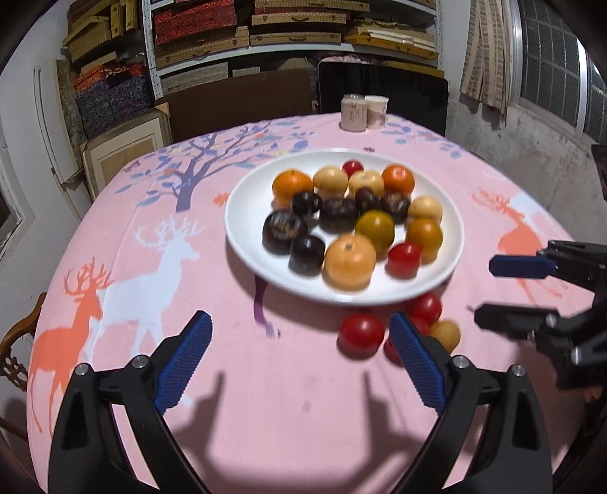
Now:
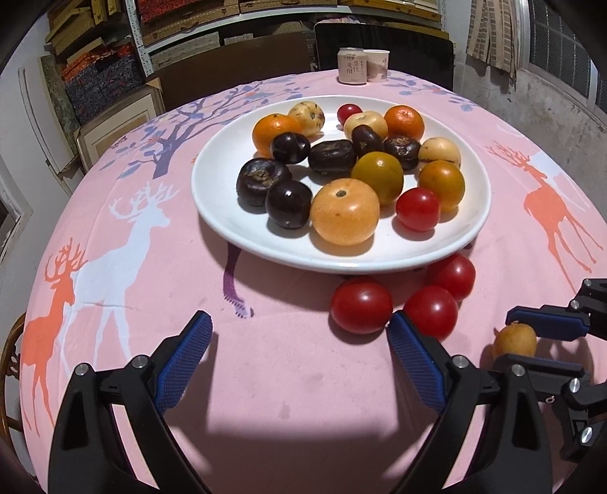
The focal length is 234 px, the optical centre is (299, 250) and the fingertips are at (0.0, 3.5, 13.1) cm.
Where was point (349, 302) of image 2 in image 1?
[352, 329]
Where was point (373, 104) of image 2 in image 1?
[372, 160]
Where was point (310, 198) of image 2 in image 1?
[324, 249]
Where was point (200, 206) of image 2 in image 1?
[236, 247]
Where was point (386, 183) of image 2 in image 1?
[381, 238]
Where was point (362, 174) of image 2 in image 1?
[363, 229]
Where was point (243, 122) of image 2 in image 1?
[262, 172]
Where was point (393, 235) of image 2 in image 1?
[385, 276]
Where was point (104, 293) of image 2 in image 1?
[137, 313]
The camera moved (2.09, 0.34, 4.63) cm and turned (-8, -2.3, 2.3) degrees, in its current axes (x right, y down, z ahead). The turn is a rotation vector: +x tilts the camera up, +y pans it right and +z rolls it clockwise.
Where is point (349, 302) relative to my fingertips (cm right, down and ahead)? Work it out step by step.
In image 1: (352, 329)
Lens distortion: too large to triangulate
Depth by eye ≈ 10.6 cm
Right of the camera = (x − centre x) × depth ÷ focal length = (349 − 299) × 10.6 ÷ 234 = 2.3 cm
Down from the camera = (y − centre y) × depth ÷ focal length = (302 − 250) × 10.6 ÷ 234 = 2.4 cm
From the fingertips = (right, down, depth) − fingertips = (2.3, 2.4, 10.6) − (0.0, 3.5, 13.1) = (2.3, -1.1, -2.5) cm
Would closing now pinch that exact spot? maybe
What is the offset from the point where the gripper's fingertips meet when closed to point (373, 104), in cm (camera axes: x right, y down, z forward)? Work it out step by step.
In image 1: (372, 160)
Lens distortion: too large to triangulate
Depth by eye ≈ 24.0 cm
Right of the camera ≈ 9.2 cm
Down from the camera ≈ -18.2 cm
From the fingertips = (right, down, depth) − fingertips = (9.2, -18.2, 24.0) − (0.0, 3.5, 13.1) = (9.2, -21.7, 10.9) cm
Would closing now pinch that exact spot? no
